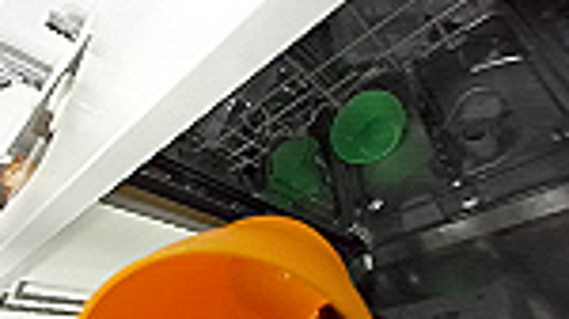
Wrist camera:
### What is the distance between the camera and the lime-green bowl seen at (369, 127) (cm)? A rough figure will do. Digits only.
72

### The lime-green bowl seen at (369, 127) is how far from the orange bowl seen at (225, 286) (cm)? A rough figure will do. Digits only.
61

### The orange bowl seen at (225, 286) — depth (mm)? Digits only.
156

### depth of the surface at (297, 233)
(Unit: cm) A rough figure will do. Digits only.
12

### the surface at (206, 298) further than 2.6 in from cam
Yes

